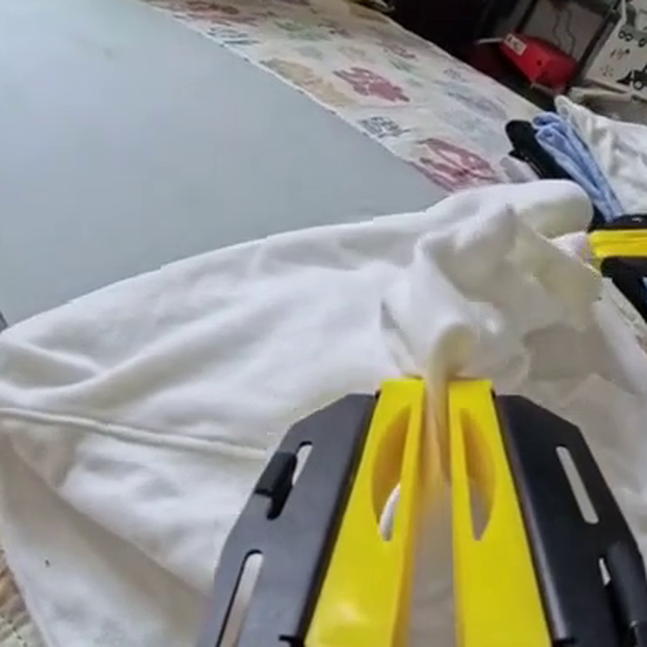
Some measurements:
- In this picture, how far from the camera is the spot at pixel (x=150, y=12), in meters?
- About 1.057 m.
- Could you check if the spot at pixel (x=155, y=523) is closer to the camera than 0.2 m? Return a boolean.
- False
